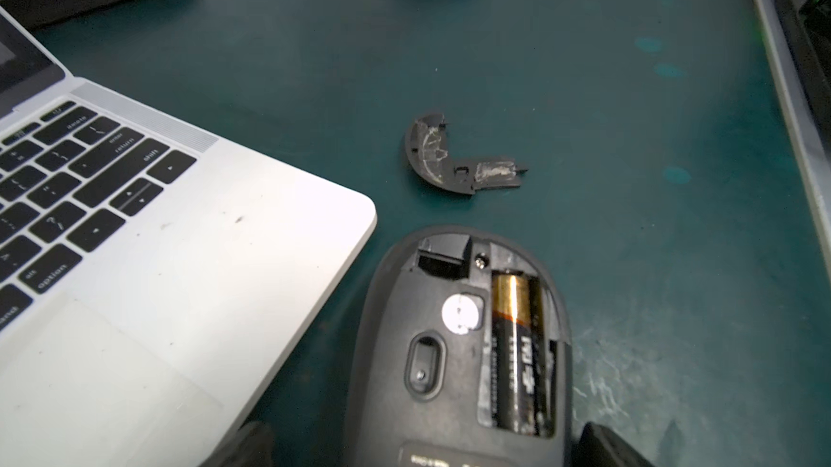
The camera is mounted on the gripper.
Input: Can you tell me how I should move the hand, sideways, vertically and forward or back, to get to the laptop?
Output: Along the gripper's own axes, the laptop is offset from the fingertips by 0.103 m left, 0.035 m up and 0.052 m forward.
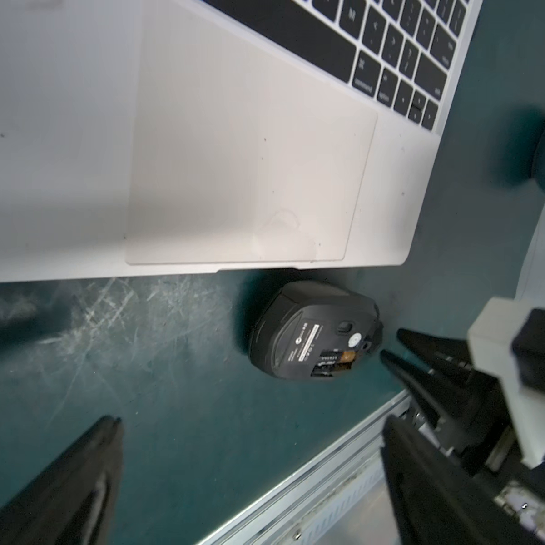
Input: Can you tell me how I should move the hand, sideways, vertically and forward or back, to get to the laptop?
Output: Along the gripper's own axes, the laptop is offset from the fingertips by 0.063 m left, 0.078 m up and 0.036 m forward.
